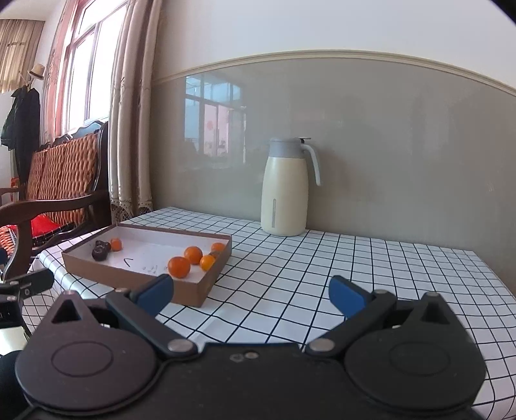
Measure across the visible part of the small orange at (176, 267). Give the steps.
Real span ~ 4.2 cm
Edge pixels: (167, 267), (190, 267)
Apparent span = 190 - 167 = 23 px
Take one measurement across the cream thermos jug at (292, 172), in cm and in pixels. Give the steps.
Real span ~ 26.6 cm
Edge pixels: (287, 235), (295, 138)
Apparent span = sqrt((295 - 287)**2 + (235 - 138)**2) = 97 px
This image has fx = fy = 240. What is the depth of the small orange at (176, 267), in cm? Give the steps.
Depth = focal length * real span / apparent span = 240 * 4.2 / 23 = 43.8 cm
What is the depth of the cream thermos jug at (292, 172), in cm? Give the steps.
Depth = focal length * real span / apparent span = 240 * 26.6 / 97 = 65.8 cm
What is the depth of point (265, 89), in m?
0.695
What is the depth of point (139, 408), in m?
0.033
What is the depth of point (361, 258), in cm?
53.0
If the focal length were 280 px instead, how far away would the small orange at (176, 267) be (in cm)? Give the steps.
Depth = focal length * real span / apparent span = 280 * 4.2 / 23 = 51.1 cm
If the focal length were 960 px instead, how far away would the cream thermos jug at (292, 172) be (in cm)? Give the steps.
Depth = focal length * real span / apparent span = 960 * 26.6 / 97 = 263.3 cm
